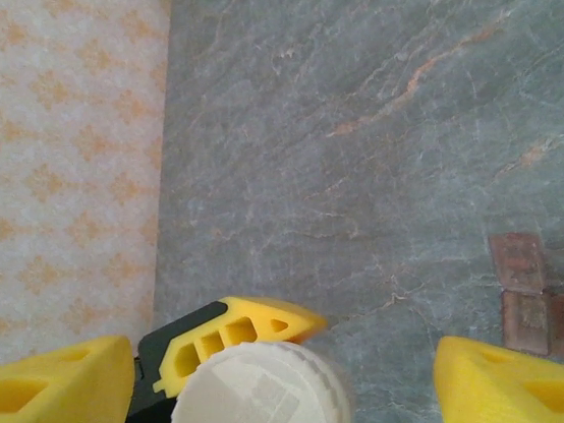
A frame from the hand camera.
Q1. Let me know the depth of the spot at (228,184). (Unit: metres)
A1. 0.518

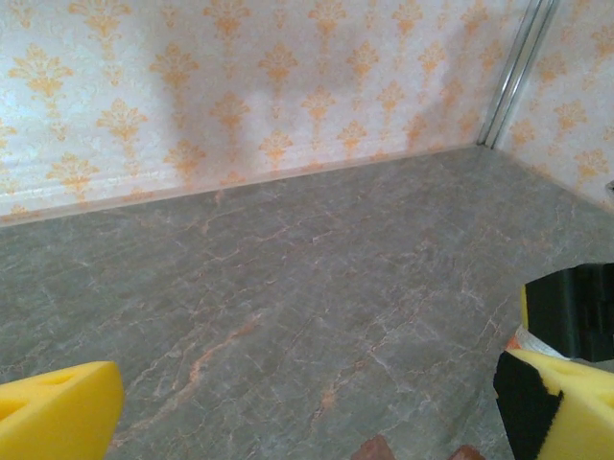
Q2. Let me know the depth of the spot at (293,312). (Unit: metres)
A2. 0.377

